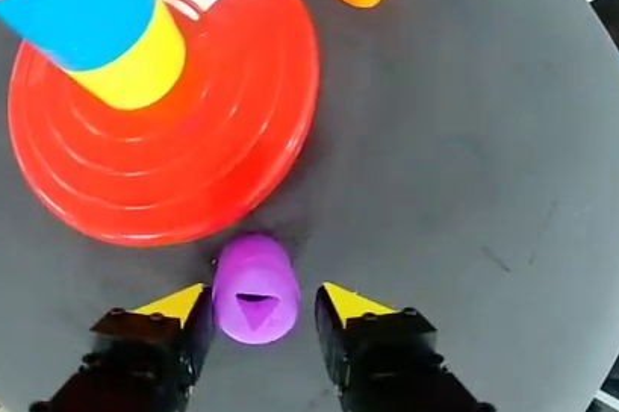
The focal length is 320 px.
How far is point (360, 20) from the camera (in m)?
0.16
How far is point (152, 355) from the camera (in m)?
0.07
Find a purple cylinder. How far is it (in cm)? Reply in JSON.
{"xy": [255, 293], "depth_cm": 10.2}
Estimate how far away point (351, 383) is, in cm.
6.8
